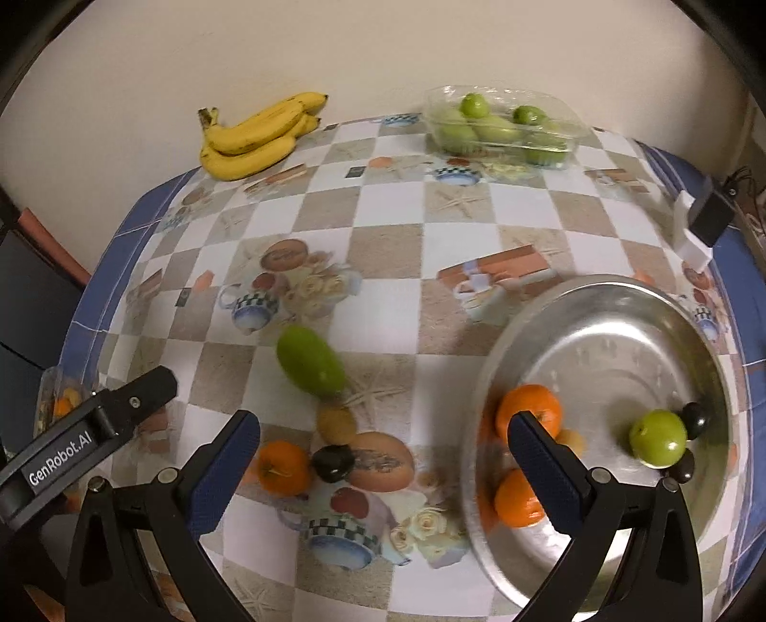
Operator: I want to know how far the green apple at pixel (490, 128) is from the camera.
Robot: 240 mm
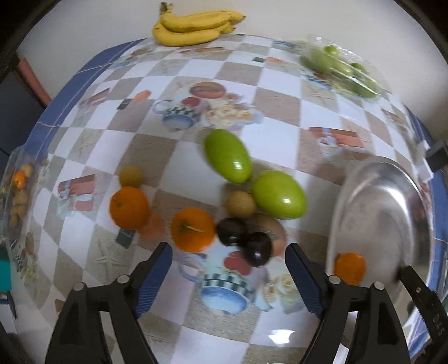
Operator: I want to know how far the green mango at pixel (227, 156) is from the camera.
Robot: 144 mm
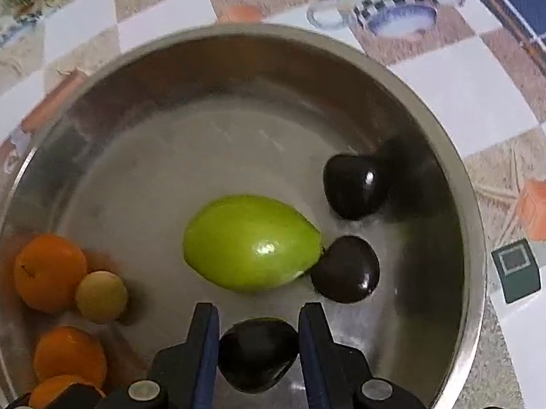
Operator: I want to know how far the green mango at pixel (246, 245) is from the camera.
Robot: 148 mm
